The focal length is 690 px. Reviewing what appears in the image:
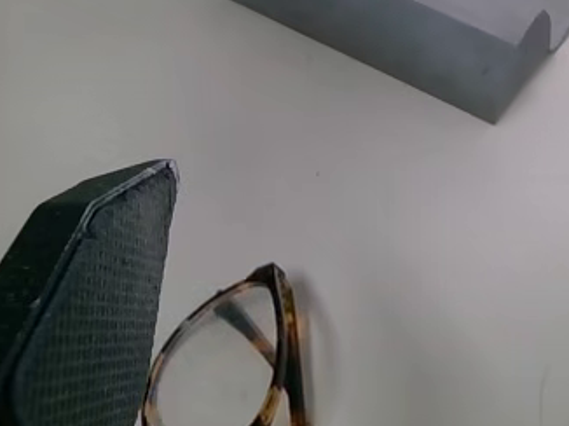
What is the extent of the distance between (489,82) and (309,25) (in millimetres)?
90

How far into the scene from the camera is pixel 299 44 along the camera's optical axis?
0.31 meters

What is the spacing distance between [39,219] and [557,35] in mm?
294

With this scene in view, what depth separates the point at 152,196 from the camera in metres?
0.10

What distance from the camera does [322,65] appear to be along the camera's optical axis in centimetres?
30.2

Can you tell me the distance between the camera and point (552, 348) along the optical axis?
0.20 m

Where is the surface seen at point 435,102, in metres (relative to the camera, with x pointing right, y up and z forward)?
(0.063, 0.047, 0.284)

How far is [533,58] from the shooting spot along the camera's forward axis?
0.923 feet

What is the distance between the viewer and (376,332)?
0.693 ft

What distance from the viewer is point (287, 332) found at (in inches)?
8.19

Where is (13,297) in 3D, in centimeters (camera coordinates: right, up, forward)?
(-2.5, -0.8, 6.7)

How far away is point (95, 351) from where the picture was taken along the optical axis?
7.5 centimetres

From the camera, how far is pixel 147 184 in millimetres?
93

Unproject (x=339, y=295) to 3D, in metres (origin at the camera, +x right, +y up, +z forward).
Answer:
(0.017, -0.026, 0.220)

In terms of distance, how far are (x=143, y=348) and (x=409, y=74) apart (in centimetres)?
22.4

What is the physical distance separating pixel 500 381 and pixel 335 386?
0.05m
